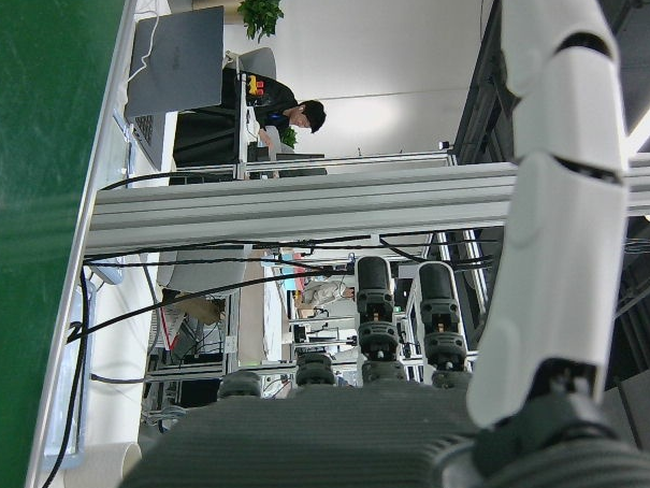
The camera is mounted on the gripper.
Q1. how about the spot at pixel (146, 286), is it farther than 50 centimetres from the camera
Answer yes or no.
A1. Yes

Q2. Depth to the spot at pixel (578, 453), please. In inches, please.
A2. ~2.4 inches

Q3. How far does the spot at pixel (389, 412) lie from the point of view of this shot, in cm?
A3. ~9.0 centimetres

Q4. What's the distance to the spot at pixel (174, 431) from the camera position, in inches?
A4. ~3.4 inches

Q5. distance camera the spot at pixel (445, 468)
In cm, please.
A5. ~7.3 centimetres

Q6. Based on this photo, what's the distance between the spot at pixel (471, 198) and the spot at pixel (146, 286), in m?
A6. ~0.932 metres

